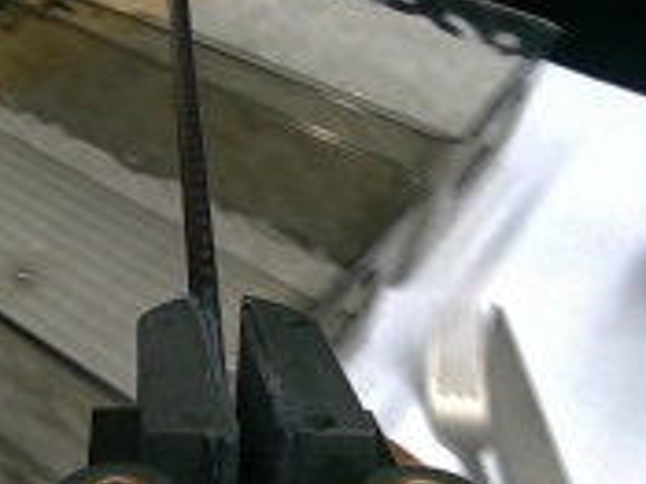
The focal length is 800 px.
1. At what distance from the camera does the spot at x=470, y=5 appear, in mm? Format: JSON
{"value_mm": 455}
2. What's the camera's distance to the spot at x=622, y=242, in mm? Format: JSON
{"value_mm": 441}
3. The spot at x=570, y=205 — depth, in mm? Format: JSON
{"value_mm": 459}
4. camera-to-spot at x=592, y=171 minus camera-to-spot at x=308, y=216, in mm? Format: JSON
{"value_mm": 156}
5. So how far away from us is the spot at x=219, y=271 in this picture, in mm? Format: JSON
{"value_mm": 352}
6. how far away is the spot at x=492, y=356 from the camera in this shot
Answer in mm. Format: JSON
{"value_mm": 346}
